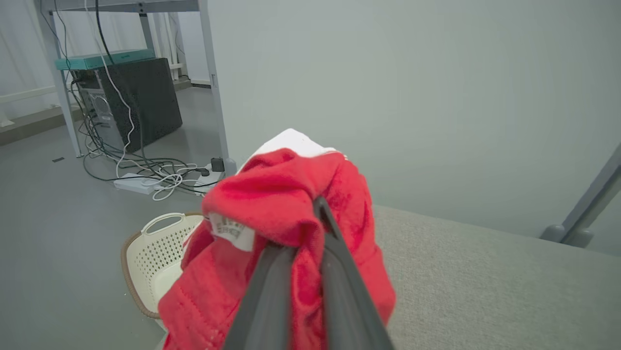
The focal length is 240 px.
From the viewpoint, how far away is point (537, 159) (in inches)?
20.73

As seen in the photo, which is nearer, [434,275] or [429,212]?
[434,275]

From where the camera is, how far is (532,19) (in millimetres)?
415

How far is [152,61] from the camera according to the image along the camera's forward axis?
1387 millimetres

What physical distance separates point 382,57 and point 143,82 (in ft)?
4.712

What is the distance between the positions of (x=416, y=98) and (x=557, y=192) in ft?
1.335

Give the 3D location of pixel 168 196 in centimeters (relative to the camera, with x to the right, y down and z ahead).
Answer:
(-61.8, 4.2, 102.5)

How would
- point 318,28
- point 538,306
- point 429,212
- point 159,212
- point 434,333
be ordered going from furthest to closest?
point 159,212, point 429,212, point 318,28, point 538,306, point 434,333

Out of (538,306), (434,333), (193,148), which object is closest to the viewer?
(434,333)

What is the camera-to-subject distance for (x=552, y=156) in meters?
0.513

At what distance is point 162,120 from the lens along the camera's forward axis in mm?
1568

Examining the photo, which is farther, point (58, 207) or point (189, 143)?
point (189, 143)

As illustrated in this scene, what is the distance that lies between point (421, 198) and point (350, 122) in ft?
0.962

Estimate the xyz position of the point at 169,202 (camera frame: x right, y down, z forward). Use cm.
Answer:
(-59.4, 6.8, 99.6)

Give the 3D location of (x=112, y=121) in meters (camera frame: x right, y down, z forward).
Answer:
(-1.060, -0.349, 1.238)

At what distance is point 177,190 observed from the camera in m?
1.064

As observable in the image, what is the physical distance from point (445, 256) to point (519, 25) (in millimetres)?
466

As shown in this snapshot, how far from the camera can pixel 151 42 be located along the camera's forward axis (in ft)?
4.809

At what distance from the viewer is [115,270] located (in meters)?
0.705

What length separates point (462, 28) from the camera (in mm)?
459

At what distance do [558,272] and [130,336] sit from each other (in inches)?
32.87

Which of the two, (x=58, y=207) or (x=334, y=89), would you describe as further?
(x=58, y=207)

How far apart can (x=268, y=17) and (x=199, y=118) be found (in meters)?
1.648
